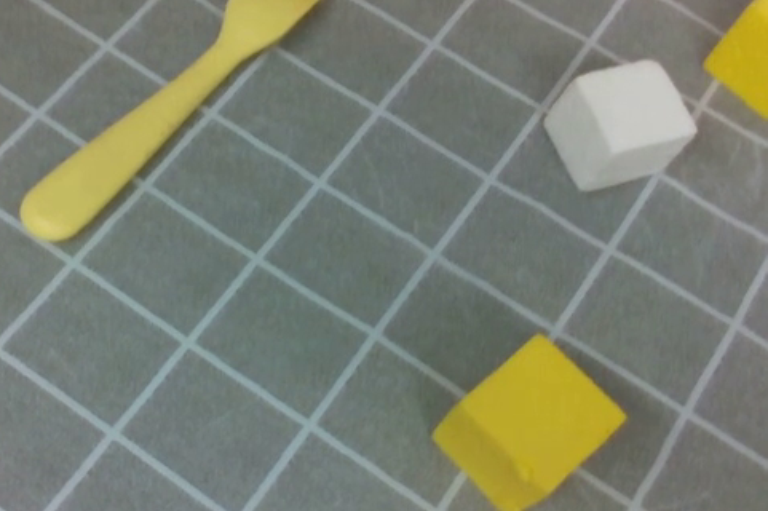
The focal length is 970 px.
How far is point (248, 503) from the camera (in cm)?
32.4
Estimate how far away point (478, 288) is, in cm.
36.4
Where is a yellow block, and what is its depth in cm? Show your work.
Pixel: (524, 428)
Endpoints: (472, 478), (582, 374)
Apparent span = √((582 - 472)² + (478 - 374)²) = 151 px
Physical span ≈ 5.0 cm
Depth = focal length · physical span / apparent span = 970 · 5.0 / 151 = 32.1 cm
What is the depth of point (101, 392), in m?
0.336
